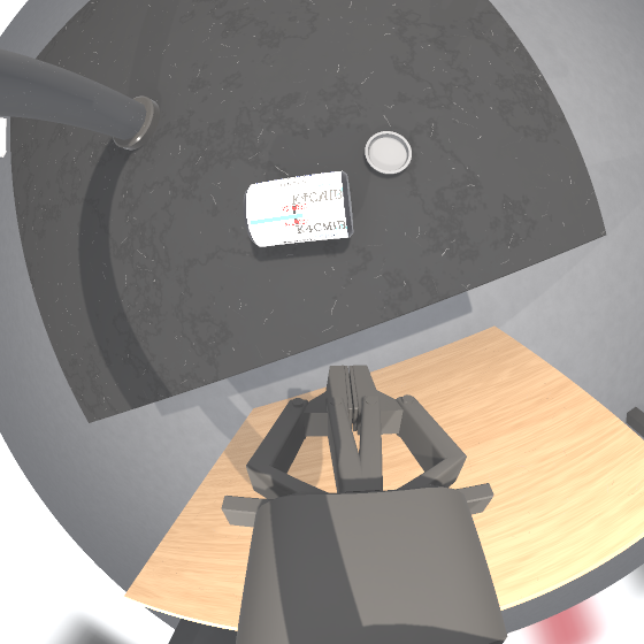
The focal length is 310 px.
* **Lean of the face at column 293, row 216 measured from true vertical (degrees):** 71°
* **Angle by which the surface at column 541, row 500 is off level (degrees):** 90°
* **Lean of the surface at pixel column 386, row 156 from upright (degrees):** 90°
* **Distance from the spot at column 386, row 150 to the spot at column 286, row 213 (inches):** 6 inches
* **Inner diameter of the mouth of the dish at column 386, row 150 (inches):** 2 inches
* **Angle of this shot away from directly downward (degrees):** 16°
